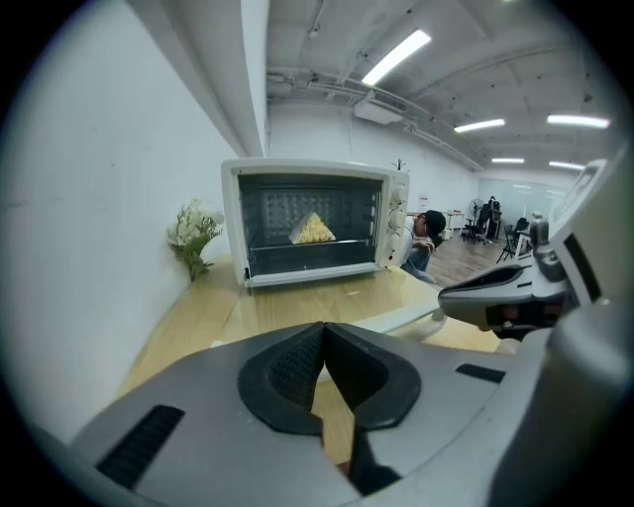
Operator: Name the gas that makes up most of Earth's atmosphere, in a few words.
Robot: Nitrogen gas
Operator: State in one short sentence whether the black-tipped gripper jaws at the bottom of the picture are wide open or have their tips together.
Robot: The gripper's tips are together.
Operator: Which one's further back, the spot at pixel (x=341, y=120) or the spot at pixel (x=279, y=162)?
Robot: The spot at pixel (x=341, y=120)
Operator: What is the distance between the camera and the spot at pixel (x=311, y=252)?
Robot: 36.0 cm
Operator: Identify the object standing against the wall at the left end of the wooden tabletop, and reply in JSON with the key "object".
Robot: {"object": "bunch of white flowers with green leaves"}
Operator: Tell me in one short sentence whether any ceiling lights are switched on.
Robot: Yes, several ceiling lights are on.
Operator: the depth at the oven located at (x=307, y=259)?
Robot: 37.4 cm
